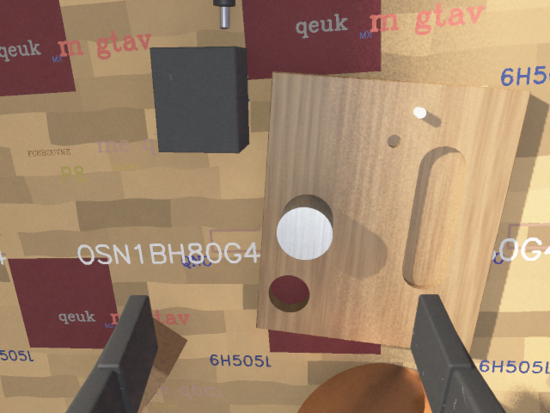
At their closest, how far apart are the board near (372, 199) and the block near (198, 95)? Approximately 11 mm
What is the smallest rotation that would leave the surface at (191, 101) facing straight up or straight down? Approximately 0 degrees
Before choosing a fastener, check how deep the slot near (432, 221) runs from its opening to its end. Approximately 5 mm
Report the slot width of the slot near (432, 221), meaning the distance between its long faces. Approximately 23 mm
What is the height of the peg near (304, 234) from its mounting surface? Approximately 23 mm
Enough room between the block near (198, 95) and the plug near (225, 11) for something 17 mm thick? No
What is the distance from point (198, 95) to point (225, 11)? Approximately 45 mm
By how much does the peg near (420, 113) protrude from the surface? Approximately 7 mm
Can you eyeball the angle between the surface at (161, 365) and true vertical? Approximately 0 degrees
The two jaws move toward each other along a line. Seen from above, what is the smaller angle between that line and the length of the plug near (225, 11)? Approximately 88 degrees
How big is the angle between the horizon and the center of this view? Approximately 71 degrees
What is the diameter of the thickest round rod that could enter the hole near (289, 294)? Approximately 24 mm
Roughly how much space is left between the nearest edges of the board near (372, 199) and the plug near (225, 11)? Approximately 30 mm
